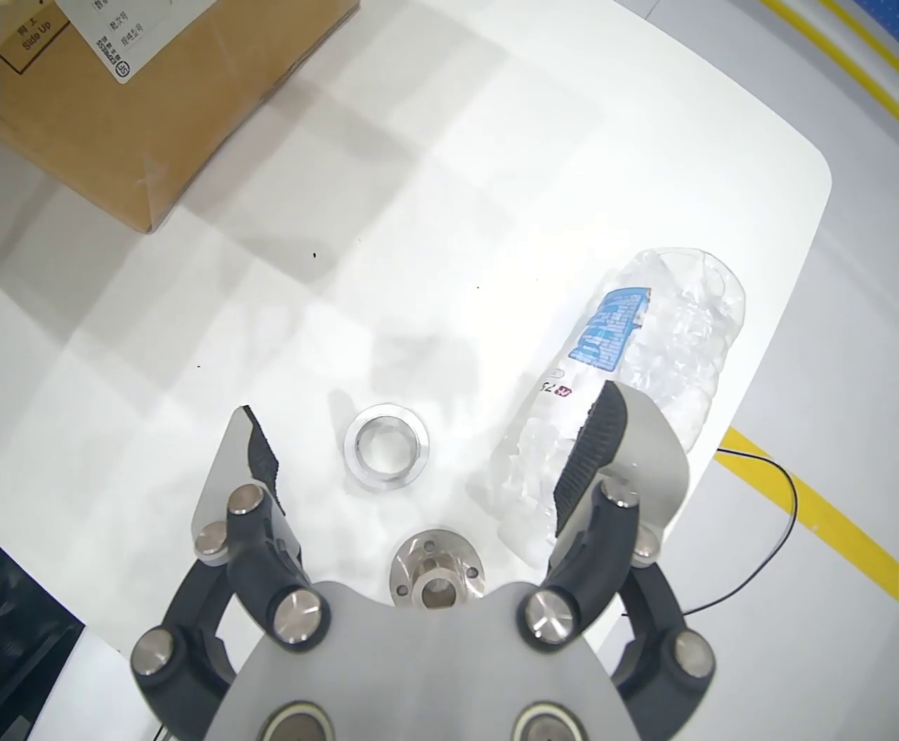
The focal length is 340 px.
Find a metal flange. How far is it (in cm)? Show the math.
Location: (437, 569)
Endpoints: (390, 569), (482, 569)
Apparent size = 482 − 390 = 92 px
Physical size ≈ 5.2 cm
Depth = focal length × physical size ÷ apparent size = 340 × 5.2 ÷ 92 = 19.2 cm
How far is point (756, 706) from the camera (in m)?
0.709
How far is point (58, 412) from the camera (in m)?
0.199
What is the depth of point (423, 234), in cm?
21.9
